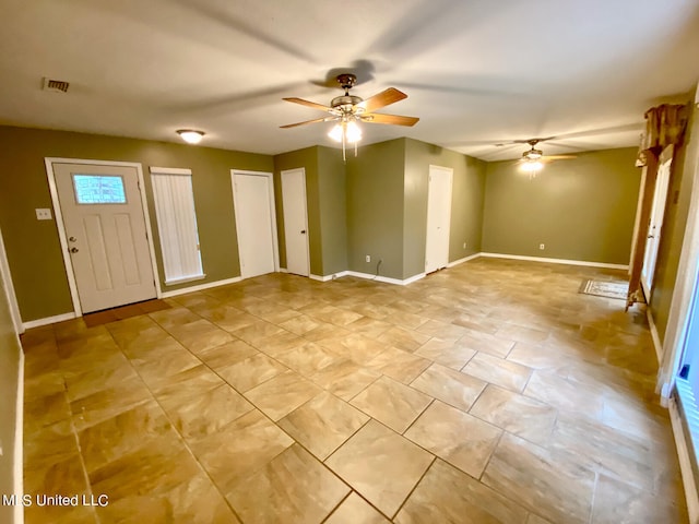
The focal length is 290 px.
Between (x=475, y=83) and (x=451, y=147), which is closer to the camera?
(x=475, y=83)

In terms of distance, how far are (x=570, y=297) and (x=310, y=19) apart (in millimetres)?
4678

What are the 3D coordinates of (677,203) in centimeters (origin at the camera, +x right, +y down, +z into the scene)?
(307, -55, 268)

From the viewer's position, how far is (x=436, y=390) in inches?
85.9

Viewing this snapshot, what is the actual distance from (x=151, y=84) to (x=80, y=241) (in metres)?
2.68

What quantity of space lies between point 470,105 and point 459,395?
2.83 metres

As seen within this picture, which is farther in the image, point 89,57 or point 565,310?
point 565,310

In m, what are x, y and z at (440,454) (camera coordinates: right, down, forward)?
(0.52, 1.10, 1.63)

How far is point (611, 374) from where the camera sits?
2.33 metres

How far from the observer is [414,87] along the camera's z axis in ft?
8.38

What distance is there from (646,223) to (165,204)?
21.5 feet

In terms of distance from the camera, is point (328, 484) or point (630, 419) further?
point (630, 419)

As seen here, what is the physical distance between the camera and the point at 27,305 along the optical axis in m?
3.50

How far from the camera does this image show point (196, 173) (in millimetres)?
4680

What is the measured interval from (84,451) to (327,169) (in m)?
4.53

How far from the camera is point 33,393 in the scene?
2.25 metres

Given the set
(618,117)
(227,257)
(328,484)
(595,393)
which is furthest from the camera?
(227,257)

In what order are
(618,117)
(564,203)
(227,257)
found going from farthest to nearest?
1. (564,203)
2. (227,257)
3. (618,117)

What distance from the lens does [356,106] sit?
8.24 ft

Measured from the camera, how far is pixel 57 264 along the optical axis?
12.0 feet

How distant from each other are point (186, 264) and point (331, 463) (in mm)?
4239

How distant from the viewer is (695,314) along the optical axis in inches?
75.0

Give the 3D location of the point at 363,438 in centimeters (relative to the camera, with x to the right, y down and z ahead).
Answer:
(8, 108, 176)
